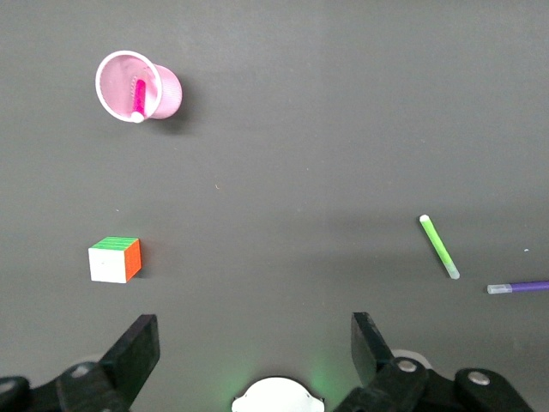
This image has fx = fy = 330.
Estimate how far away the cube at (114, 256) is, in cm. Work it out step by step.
True size: about 7.9 cm
Edges: (114, 237), (114, 281)
Apparent size = 281 - 237 = 44 px
Distance from the camera = focal length * true size / apparent size = 330 * 7.9 / 44 = 59.2 cm
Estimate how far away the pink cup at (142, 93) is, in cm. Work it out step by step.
True size: about 12.0 cm
Edges: (97, 70), (176, 110)
Apparent size = sqrt((176 - 97)^2 + (110 - 70)^2) = 89 px
Distance from the camera = focal length * true size / apparent size = 330 * 12.0 / 89 = 44.5 cm
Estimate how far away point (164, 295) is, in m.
0.63
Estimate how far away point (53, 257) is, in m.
0.61
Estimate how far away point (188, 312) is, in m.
0.63
